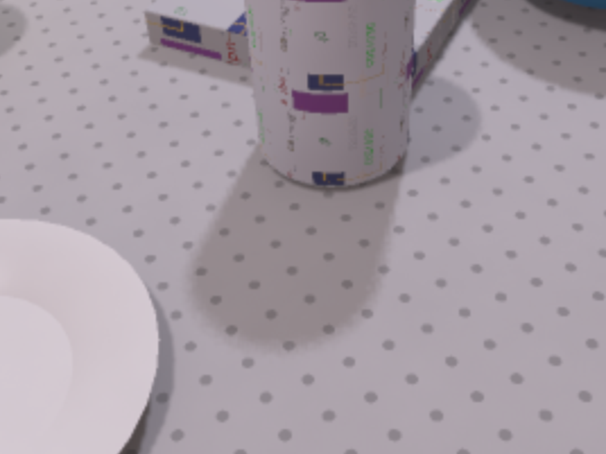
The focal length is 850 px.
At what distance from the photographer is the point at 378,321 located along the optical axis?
0.343 m

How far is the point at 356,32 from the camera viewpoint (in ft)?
1.096

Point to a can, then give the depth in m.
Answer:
[331, 41], 0.336 m

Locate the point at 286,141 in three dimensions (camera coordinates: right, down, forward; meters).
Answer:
(-0.008, -0.039, 0.382)

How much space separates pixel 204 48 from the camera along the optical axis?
1.557 feet

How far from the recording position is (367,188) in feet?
1.303

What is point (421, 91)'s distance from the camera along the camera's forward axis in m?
0.448

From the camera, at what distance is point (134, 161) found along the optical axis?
418 mm

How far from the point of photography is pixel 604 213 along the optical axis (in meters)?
0.379

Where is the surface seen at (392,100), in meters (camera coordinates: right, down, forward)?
(0.039, -0.056, 0.370)

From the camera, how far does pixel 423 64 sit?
0.454 metres
